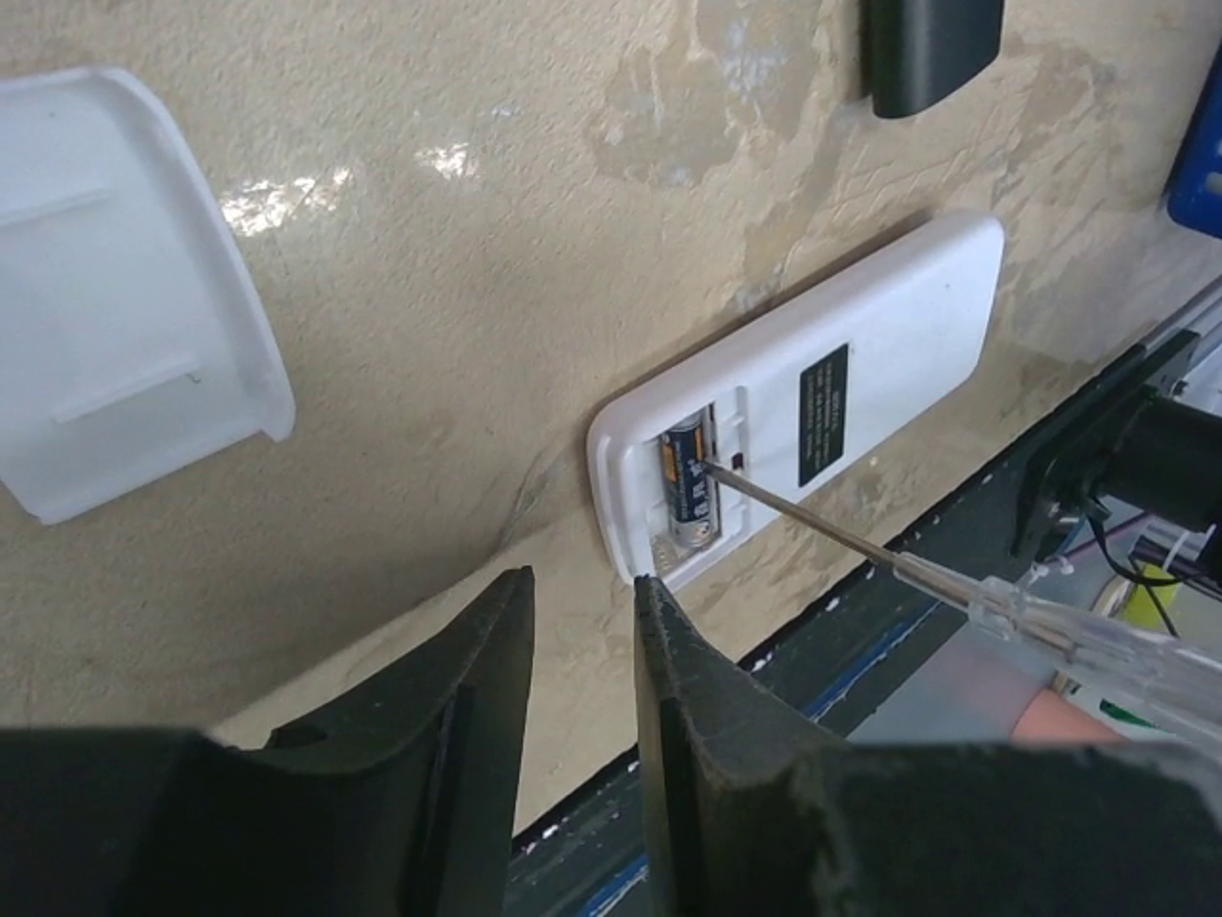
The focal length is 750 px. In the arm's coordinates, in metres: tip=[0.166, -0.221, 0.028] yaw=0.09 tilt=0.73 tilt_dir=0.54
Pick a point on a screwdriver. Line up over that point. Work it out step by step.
Screwdriver: pixel (1169, 682)
Spot straight below the gripper: (526, 539)
Offset right in the picture: about 0.034 m
Offset up in the picture: about 0.022 m (measured parallel to the ground, though from here the point appears below the landing spot)
Picture right, in the arm's axes = (cos(yaw), sin(yaw)) = (cos(0.09), sin(0.09)) = (0.996, 0.090)
Picture up, in the arm's axes = (-sin(yaw), cos(yaw)) = (-0.090, 0.996)
Move = offset right * picture right + offset up * picture up = 0.034 * (0.996, 0.090) + 0.022 * (-0.090, 0.996) = (0.032, 0.025) m
Target = tip + move = (0.166, -0.221) + (0.032, 0.025) = (0.198, -0.196) m
Distance to move = sqrt(0.032^2 + 0.025^2) = 0.041 m
Lined up to begin with (within 0.02 m)? 0.041 >= 0.02, so no
